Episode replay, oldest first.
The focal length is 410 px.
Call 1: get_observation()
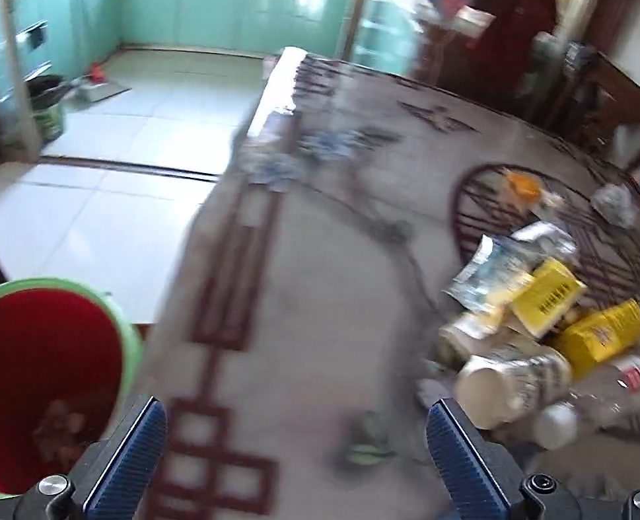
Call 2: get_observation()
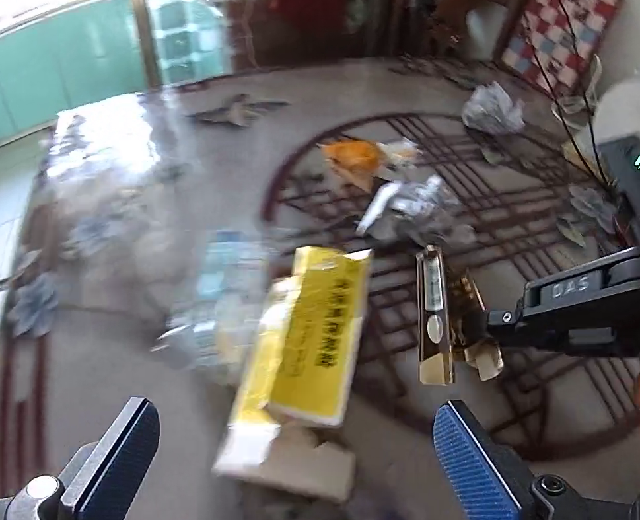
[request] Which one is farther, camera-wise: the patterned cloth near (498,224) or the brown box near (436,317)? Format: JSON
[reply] {"estimate": "patterned cloth"}
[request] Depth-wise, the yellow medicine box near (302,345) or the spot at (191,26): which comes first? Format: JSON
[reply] {"estimate": "yellow medicine box near (302,345)"}
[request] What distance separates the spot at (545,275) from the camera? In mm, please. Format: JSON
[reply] {"estimate_mm": 316}
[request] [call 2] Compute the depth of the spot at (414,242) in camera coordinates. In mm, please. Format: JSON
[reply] {"estimate_mm": 332}
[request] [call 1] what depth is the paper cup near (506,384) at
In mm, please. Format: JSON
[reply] {"estimate_mm": 248}
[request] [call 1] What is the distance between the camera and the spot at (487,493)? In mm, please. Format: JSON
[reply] {"estimate_mm": 68}
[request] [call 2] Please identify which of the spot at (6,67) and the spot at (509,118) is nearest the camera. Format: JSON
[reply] {"estimate": "spot at (509,118)"}
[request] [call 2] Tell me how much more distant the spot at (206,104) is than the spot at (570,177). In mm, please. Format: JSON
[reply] {"estimate_mm": 79}
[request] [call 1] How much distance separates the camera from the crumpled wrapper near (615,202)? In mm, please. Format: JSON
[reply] {"estimate_mm": 513}
